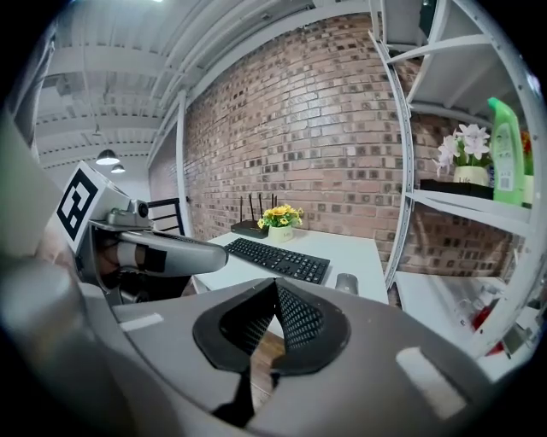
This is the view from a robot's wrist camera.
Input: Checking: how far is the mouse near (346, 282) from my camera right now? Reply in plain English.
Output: Somewhere near 0.298 m.
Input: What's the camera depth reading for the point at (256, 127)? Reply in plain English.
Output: Roughly 0.831 m.
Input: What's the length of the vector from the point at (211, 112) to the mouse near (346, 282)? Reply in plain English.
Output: Roughly 1.755 m in a straight line.
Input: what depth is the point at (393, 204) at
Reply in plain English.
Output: Its depth is about 0.493 m.
